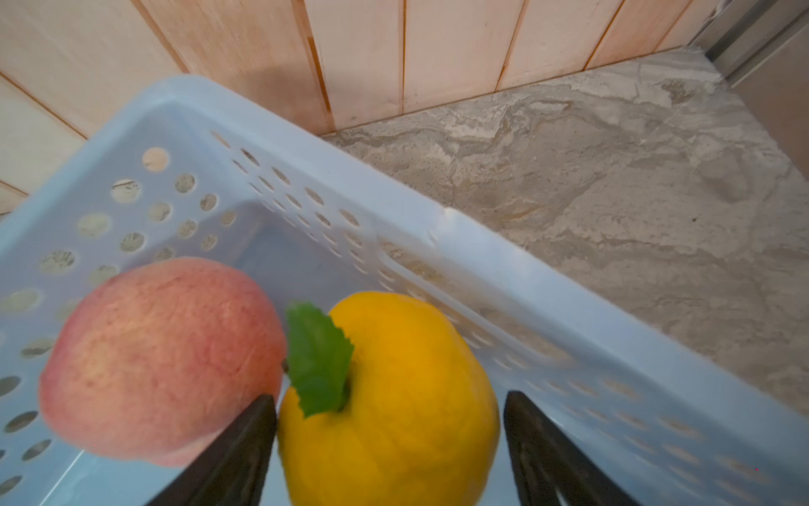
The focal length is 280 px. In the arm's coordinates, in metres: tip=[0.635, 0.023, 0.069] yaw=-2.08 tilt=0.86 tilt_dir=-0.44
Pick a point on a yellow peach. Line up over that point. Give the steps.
Yellow peach: pixel (394, 420)
Going straight down, the gripper lands at: (390, 410)
Error right in the picture ≈ 0.003 m
Error up in the picture ≈ 0.001 m
Picture right, in the arm's axes = (cos(yaw), sin(yaw)) = (cos(-2.08), sin(-2.08)) = (-0.487, -0.873)
Picture up, in the arm's axes = (-sin(yaw), cos(yaw)) = (0.873, -0.487)
Move = error right * picture right + error up * picture up = 0.003 * (-0.487, -0.873) + 0.001 * (0.873, -0.487) = (-0.001, -0.003) m
Goal = tip + move = (0.635, 0.023) + (-0.001, -0.003) = (0.634, 0.020) m
Distance to move = sqrt((-0.001)^2 + (-0.003)^2) = 0.003 m
Lined up to begin with (within 0.02 m)? 0.003 < 0.02, so yes
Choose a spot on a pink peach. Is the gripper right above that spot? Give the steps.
Pink peach: pixel (162, 354)
Going straight down, the gripper lands at: (390, 410)
Error right in the picture ≈ -0.066 m
Error up in the picture ≈ 0.015 m
Picture right, in the arm's axes = (cos(yaw), sin(yaw)) = (cos(-2.08), sin(-2.08)) = (-0.487, -0.873)
Picture up, in the arm's axes = (-sin(yaw), cos(yaw)) = (0.873, -0.487)
Move = error right * picture right + error up * picture up = -0.066 * (-0.487, -0.873) + 0.015 * (0.873, -0.487) = (0.045, 0.050) m
Goal = tip + move = (0.635, 0.023) + (0.045, 0.050) = (0.680, 0.073) m
Distance to move = sqrt(0.045^2 + 0.050^2) = 0.067 m
Lined up (within 0.02 m)? 0.067 >= 0.02, so no
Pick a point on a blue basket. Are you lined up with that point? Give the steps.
Blue basket: pixel (481, 246)
Going straight down, the gripper lands at: (390, 410)
Error right in the picture ≈ 0.026 m
Error up in the picture ≈ 0.040 m
Picture right, in the arm's axes = (cos(yaw), sin(yaw)) = (cos(-2.08), sin(-2.08)) = (-0.487, -0.873)
Picture up, in the arm's axes = (-sin(yaw), cos(yaw)) = (0.873, -0.487)
Move = error right * picture right + error up * picture up = 0.026 * (-0.487, -0.873) + 0.040 * (0.873, -0.487) = (0.022, -0.042) m
Goal = tip + move = (0.635, 0.023) + (0.022, -0.042) = (0.657, -0.019) m
Distance to move = sqrt(0.022^2 + (-0.042)^2) = 0.047 m
Lined up (within 0.02 m)? 0.047 >= 0.02, so no
